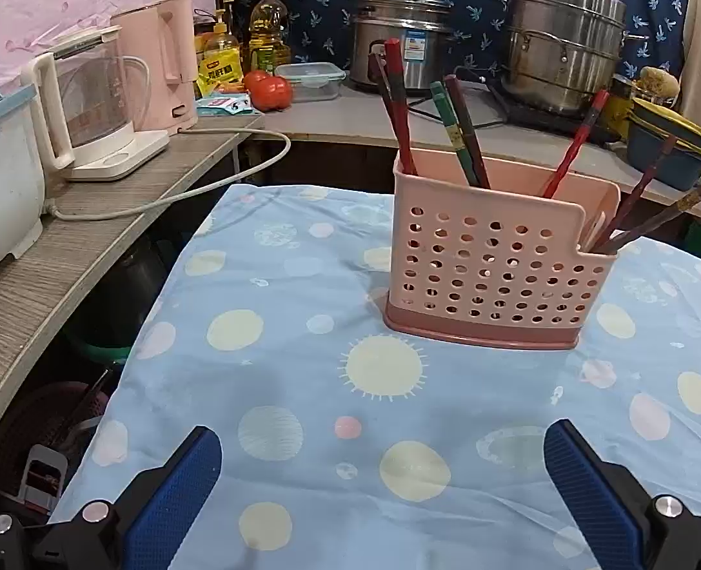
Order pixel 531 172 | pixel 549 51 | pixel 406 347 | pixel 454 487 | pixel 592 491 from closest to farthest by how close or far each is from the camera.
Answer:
pixel 592 491
pixel 454 487
pixel 531 172
pixel 406 347
pixel 549 51

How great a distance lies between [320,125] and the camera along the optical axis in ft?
2.275

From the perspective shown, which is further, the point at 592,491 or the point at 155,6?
the point at 155,6

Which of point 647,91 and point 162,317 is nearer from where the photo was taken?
point 162,317

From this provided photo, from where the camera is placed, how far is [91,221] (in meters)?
0.391

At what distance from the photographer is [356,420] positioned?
0.278 m

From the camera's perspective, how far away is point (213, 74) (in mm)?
774

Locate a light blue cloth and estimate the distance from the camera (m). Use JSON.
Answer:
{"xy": [313, 471], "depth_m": 0.246}

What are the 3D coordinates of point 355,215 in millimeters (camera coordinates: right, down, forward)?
(6, -88, 499)

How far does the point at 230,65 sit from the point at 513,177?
2.487 feet

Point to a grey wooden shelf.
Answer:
[24,291]

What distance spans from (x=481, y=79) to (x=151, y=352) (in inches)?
46.59

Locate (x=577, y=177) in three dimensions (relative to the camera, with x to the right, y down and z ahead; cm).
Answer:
(18.6, -9.2, 28.2)

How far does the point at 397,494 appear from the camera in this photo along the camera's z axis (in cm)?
23.2

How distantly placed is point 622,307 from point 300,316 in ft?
1.134

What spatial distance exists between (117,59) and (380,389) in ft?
1.838

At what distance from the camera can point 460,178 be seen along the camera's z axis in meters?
0.307

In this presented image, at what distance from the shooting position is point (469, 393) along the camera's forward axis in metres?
0.294

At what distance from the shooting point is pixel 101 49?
0.395m

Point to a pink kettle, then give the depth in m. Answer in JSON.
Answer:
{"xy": [162, 64], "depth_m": 0.517}

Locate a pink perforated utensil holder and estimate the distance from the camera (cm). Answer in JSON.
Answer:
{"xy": [498, 271], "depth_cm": 28.7}

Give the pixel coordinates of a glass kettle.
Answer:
[95,109]
